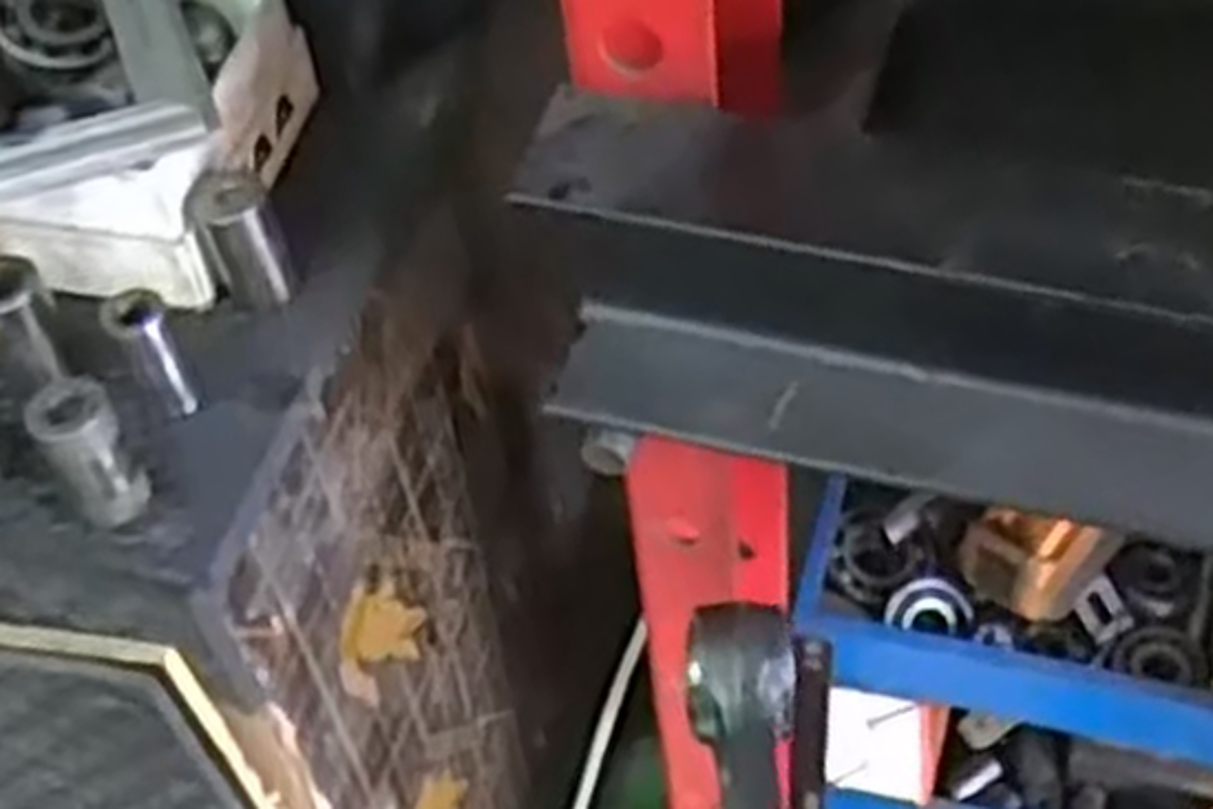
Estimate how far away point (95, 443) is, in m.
0.571
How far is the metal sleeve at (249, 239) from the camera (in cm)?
65.9
